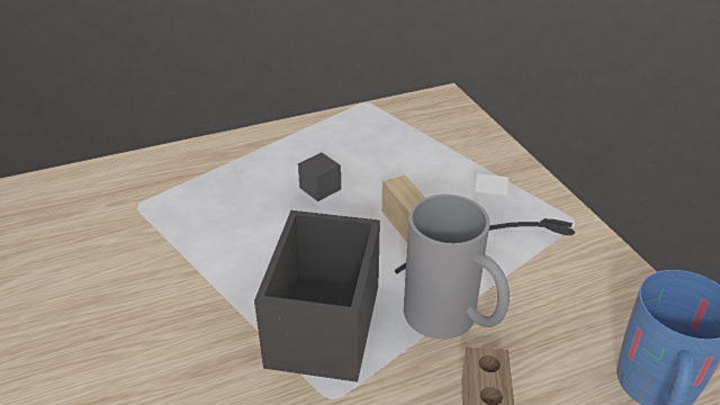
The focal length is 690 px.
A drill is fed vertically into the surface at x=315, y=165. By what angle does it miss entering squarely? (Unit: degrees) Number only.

0

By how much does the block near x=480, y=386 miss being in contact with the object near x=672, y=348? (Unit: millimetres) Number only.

97

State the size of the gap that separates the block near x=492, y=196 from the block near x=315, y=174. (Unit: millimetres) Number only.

152

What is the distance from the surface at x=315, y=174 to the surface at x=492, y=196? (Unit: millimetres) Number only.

194

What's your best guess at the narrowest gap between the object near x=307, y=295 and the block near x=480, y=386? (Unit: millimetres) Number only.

87

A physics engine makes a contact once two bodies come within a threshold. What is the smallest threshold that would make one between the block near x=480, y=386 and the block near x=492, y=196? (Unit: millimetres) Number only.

217

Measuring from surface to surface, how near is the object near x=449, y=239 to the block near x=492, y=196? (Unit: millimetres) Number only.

116

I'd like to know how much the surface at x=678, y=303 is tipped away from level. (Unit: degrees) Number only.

89

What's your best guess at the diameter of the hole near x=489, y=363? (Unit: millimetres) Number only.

17

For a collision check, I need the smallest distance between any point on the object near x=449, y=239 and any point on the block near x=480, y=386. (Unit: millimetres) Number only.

28

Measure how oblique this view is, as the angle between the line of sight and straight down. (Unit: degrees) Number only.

52

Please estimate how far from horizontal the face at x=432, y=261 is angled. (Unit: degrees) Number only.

90

